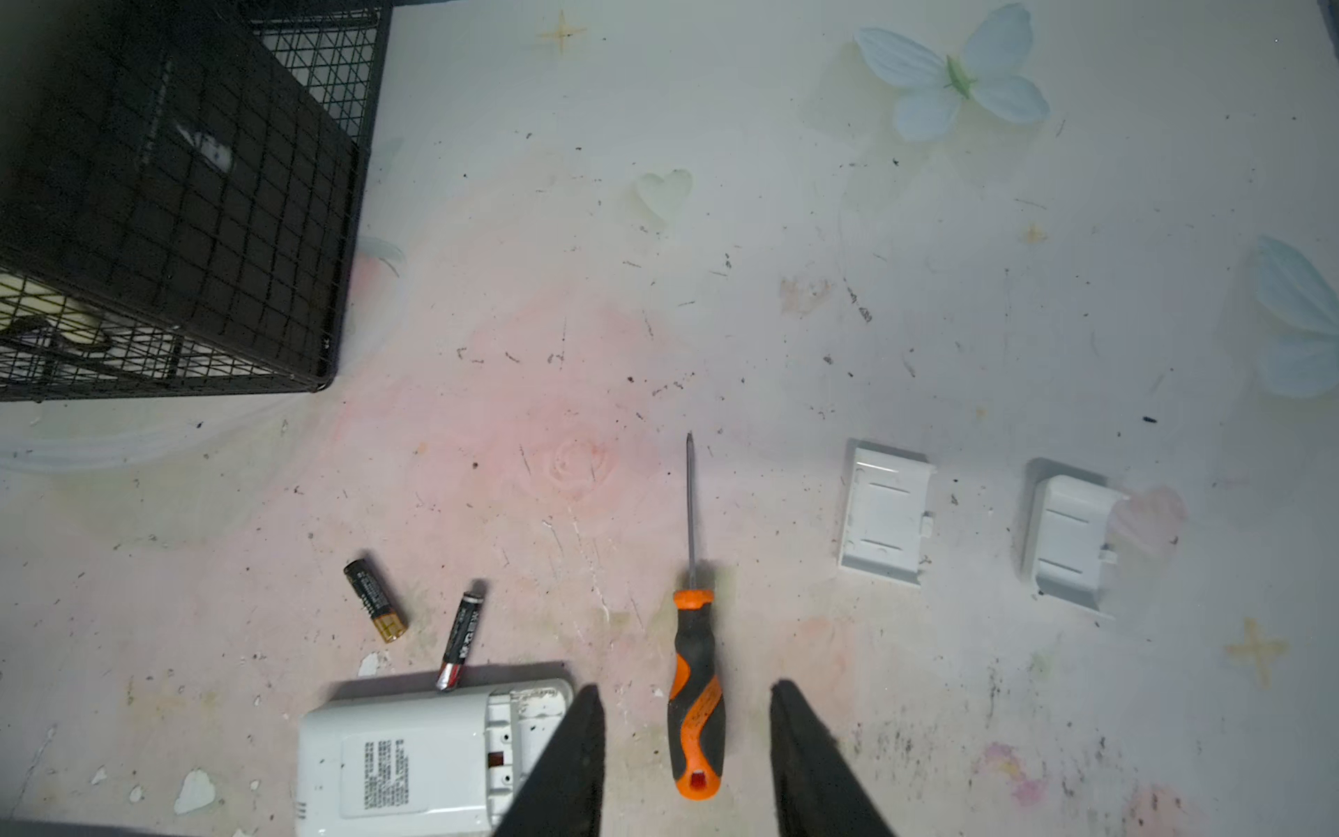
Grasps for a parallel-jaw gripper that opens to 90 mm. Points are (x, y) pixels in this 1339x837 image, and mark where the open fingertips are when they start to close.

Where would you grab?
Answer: [[356, 619], [404, 578]]

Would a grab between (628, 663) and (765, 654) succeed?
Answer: Yes

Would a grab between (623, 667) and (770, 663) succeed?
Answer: Yes

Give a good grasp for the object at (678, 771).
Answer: [[646, 686], [744, 681]]

